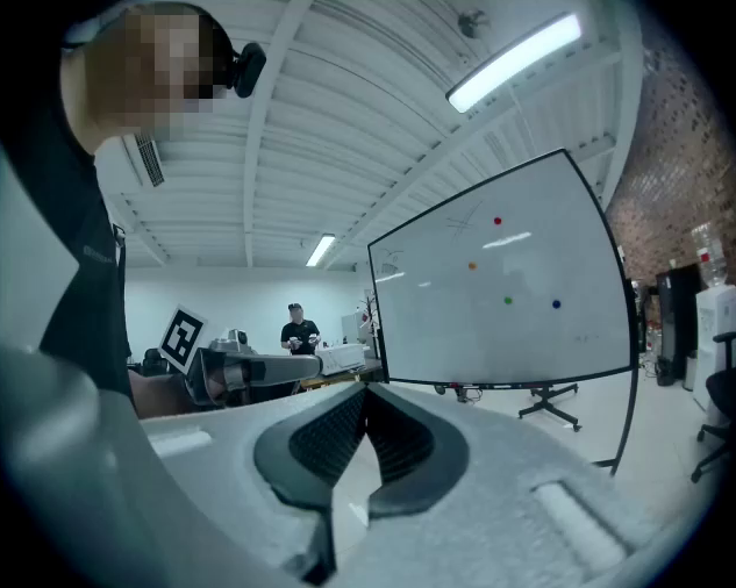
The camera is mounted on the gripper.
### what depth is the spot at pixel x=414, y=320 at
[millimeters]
Around 910 millimeters.

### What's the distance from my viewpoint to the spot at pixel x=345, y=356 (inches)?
Around 67.5 inches.

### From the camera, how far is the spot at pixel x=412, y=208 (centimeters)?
Around 270.1 centimeters.

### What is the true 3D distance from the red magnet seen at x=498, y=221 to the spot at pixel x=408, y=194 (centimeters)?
Around 208.4 centimeters.

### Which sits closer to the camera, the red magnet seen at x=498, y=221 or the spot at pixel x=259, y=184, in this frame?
The red magnet seen at x=498, y=221.

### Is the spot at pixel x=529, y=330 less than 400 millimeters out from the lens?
No.

